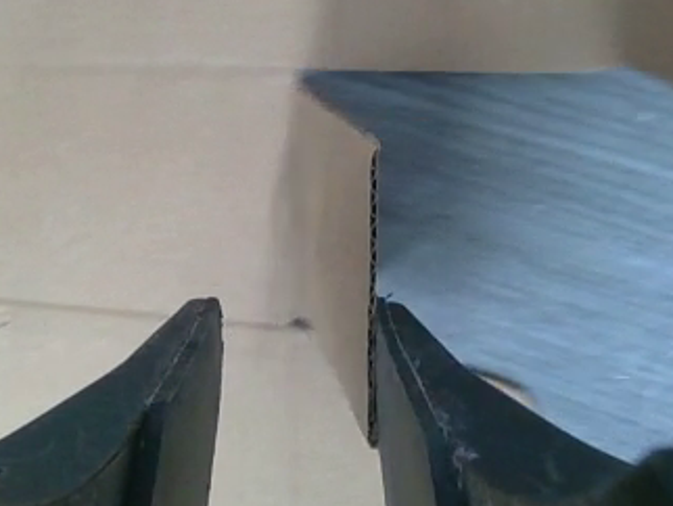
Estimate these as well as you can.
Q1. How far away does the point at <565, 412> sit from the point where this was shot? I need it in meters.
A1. 0.190 metres

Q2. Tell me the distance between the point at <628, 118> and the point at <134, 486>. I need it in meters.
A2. 0.127 metres

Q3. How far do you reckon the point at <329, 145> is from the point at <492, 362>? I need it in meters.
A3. 0.062 metres

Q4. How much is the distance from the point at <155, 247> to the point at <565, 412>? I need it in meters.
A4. 0.102 metres

